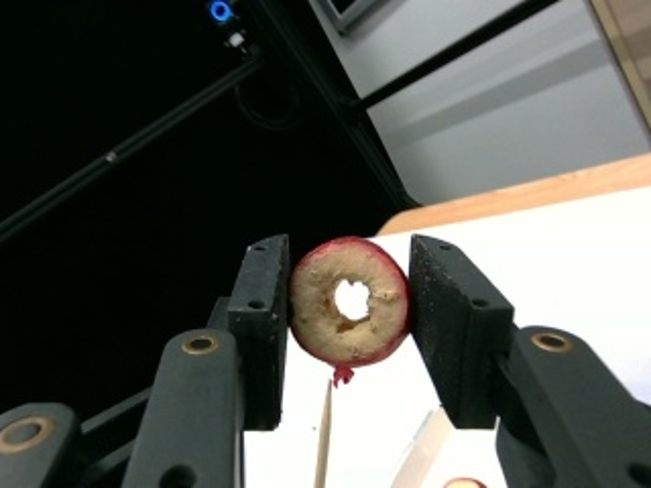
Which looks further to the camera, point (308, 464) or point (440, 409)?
point (308, 464)

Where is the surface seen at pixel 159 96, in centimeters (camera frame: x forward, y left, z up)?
(138.4, 52.6, 46.8)

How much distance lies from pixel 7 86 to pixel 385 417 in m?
1.36

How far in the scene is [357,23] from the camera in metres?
1.68

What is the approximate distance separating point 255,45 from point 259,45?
1.4 cm

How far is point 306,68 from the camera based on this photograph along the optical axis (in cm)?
155.5

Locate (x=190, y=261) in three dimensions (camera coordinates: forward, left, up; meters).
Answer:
(1.411, 0.435, -0.056)

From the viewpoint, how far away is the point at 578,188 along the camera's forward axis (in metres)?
0.47

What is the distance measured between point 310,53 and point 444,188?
0.77 meters

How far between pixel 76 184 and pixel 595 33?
5.048ft

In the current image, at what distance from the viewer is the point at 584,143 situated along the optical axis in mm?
1460

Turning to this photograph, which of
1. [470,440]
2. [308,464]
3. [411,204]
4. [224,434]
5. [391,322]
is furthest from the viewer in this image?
[411,204]

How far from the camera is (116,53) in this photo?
1324mm

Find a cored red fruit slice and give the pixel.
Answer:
(350,312)

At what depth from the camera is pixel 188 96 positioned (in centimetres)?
143.4

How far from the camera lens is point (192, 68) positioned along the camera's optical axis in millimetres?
1447

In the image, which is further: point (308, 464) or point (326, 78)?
point (326, 78)

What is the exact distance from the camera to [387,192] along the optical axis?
1.75 metres
